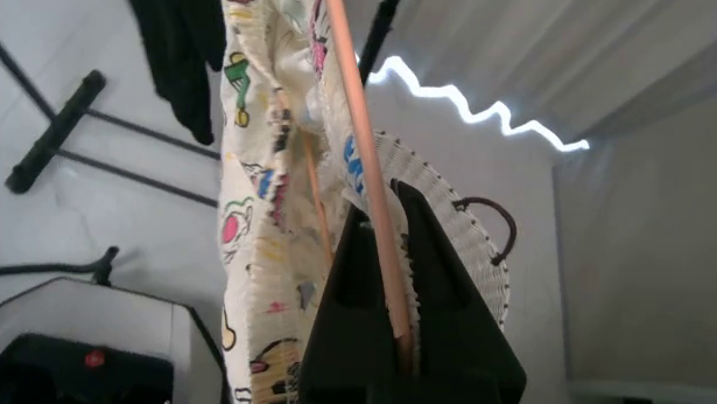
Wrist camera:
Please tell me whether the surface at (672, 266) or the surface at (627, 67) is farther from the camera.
The surface at (627, 67)
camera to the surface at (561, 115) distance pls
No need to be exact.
141 cm
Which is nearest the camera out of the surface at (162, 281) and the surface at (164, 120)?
The surface at (162, 281)
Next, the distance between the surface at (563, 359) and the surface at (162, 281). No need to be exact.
122 cm
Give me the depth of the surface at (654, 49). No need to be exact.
108 cm
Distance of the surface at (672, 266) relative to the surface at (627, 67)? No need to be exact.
61 cm
